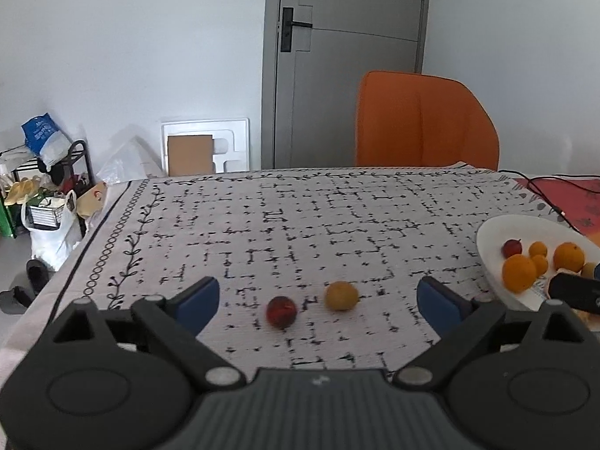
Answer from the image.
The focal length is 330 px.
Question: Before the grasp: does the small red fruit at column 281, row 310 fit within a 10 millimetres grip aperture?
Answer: no

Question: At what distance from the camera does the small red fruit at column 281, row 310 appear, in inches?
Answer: That's 10 inches.

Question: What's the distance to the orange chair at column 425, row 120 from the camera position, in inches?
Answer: Close to 34 inches.

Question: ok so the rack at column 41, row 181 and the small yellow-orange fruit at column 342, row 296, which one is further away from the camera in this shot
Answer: The farther one is the rack.

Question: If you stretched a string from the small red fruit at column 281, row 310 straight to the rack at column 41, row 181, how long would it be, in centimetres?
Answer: I'd say 184 centimetres.

